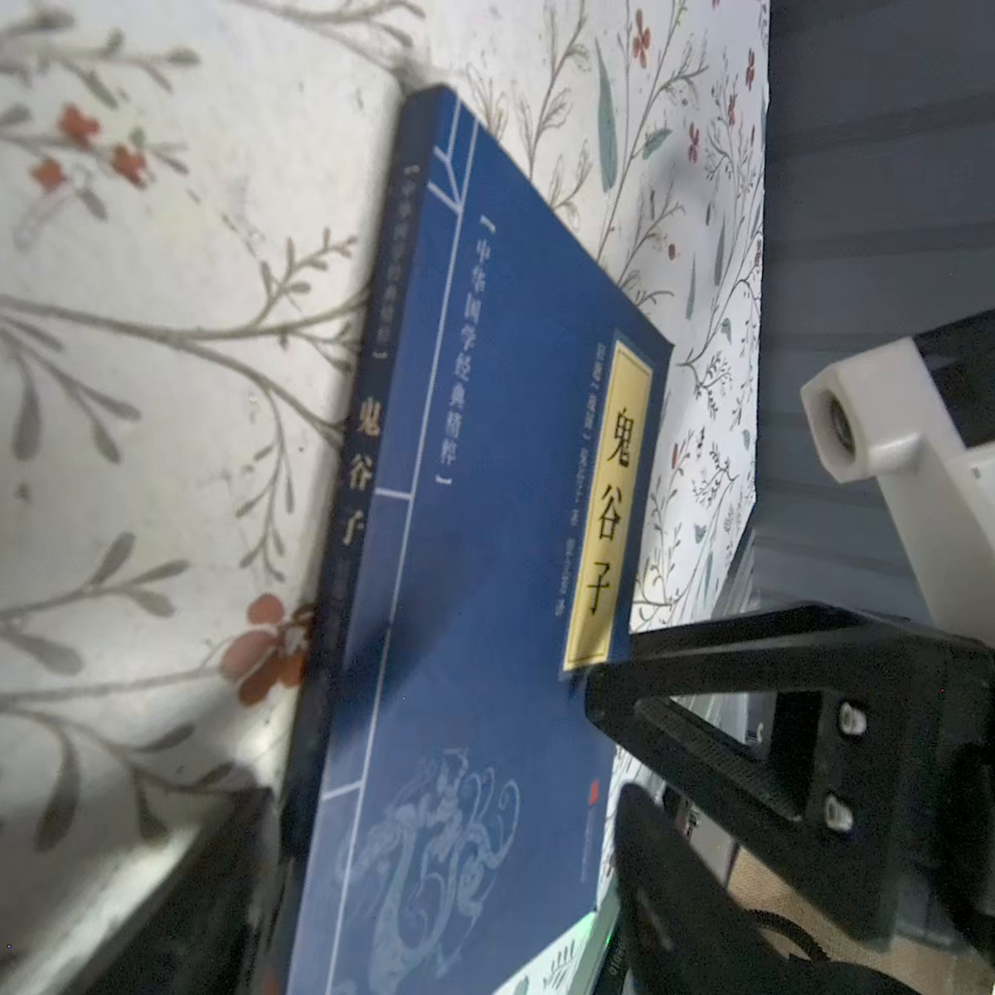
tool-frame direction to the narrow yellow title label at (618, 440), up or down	up
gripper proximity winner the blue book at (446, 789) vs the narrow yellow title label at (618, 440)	blue book
